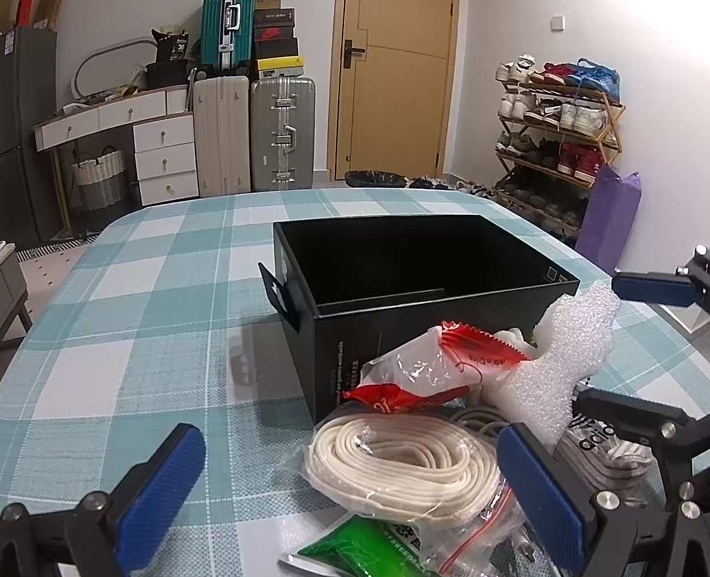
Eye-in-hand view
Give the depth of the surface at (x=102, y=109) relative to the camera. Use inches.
50.8 inches
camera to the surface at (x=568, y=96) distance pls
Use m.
1.220 metres
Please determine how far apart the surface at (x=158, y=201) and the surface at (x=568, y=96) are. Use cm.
216.5 centimetres
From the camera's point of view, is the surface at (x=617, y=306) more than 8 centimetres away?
Yes
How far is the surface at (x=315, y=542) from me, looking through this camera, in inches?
4.4 inches
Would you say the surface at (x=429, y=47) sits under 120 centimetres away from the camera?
No
